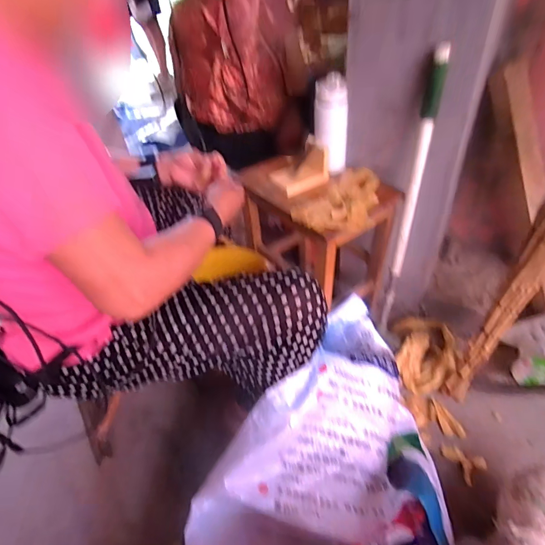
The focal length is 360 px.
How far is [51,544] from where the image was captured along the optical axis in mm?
716

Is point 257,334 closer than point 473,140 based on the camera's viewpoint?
Yes

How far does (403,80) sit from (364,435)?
0.689 meters

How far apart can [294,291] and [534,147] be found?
680 mm

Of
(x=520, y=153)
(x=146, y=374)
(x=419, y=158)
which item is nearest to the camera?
(x=146, y=374)

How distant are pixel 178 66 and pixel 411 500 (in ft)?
4.211

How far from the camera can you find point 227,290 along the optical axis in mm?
548

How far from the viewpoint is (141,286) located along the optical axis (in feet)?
1.427

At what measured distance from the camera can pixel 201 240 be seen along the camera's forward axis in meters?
0.505

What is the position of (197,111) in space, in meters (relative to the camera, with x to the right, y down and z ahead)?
(-0.247, -0.532, 1.195)

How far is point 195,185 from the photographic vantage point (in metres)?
0.713

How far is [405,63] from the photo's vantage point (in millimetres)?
682

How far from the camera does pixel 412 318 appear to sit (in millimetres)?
1042

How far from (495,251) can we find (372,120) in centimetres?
53.3

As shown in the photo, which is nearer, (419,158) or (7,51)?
(7,51)

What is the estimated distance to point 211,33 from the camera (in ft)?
3.439

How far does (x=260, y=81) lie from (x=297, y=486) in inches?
42.28

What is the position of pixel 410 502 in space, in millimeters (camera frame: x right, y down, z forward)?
(236, 393, 630)

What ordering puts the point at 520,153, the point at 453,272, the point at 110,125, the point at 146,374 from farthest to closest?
the point at 110,125 → the point at 453,272 → the point at 520,153 → the point at 146,374

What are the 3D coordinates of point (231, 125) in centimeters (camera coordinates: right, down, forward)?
(-13.6, -48.0, 118.5)

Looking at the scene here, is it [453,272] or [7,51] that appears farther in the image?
[453,272]

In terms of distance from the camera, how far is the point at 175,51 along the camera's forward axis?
1.115m

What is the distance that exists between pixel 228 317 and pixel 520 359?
2.483 feet
